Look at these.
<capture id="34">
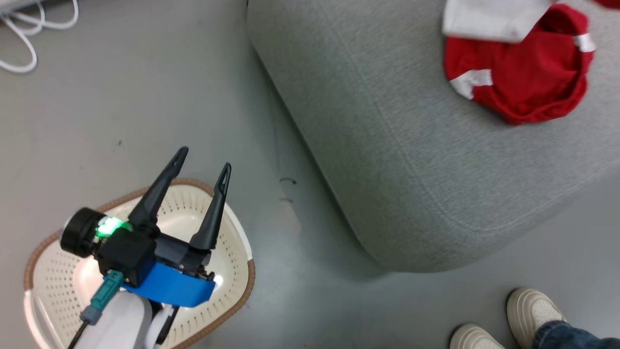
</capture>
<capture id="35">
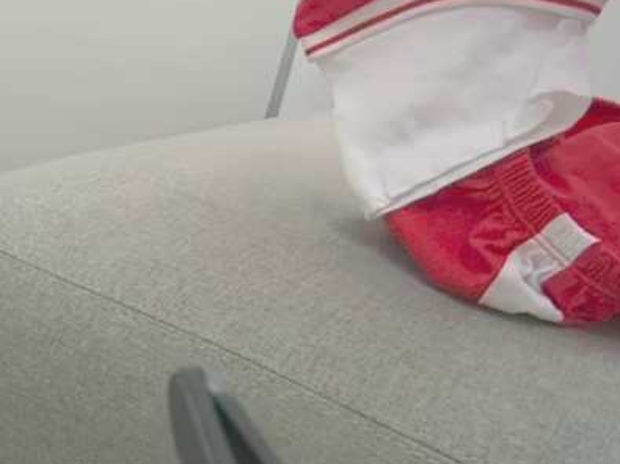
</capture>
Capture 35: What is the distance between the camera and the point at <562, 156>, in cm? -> 44.4
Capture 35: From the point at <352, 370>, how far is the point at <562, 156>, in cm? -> 16.6
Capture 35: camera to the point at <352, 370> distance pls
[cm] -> 35.3
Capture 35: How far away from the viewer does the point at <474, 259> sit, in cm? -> 41.2
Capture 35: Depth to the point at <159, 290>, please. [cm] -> 38.2
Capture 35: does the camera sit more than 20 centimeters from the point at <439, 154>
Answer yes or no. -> yes
